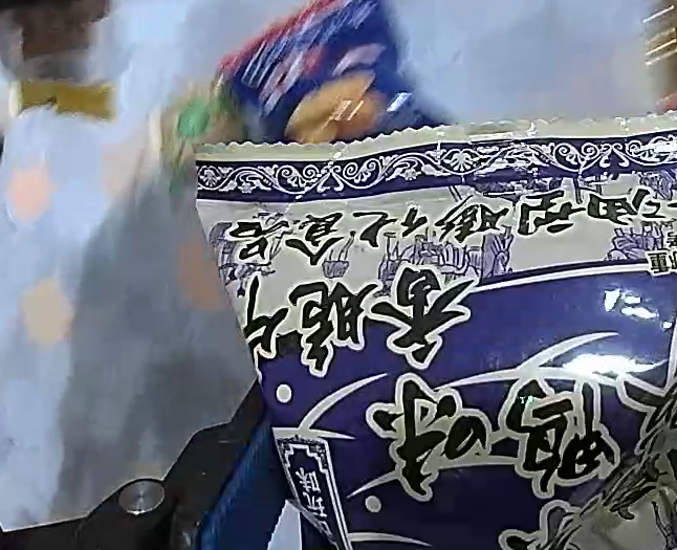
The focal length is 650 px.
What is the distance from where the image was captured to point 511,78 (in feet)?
0.82

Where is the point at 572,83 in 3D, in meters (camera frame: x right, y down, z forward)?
(0.091, -0.076, 0.236)

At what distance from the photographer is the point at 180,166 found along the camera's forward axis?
33.2 centimetres

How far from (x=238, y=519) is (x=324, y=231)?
4.4 centimetres

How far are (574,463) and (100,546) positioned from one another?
63mm

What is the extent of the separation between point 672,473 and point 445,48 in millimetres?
227

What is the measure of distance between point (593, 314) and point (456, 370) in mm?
19

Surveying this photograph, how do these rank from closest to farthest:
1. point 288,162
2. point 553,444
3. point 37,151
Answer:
1. point 553,444
2. point 288,162
3. point 37,151

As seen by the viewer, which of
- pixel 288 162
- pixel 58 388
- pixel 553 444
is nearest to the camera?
pixel 553 444

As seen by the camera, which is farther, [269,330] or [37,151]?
[37,151]

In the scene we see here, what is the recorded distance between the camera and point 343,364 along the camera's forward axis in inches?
3.38

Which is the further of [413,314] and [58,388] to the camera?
[58,388]

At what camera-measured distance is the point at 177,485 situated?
0.286 ft

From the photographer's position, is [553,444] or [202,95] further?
[202,95]

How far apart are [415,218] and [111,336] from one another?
27.8 cm

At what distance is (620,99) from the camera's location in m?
0.22

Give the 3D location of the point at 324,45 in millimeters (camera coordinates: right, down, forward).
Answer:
(-8, -97, 265)

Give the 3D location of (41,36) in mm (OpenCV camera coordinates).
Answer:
(-91, -65, 168)

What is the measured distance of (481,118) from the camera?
0.830 feet

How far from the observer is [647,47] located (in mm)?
223

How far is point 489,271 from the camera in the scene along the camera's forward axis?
84mm

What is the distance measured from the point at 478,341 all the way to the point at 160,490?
1.93 inches

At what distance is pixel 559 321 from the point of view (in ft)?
0.26
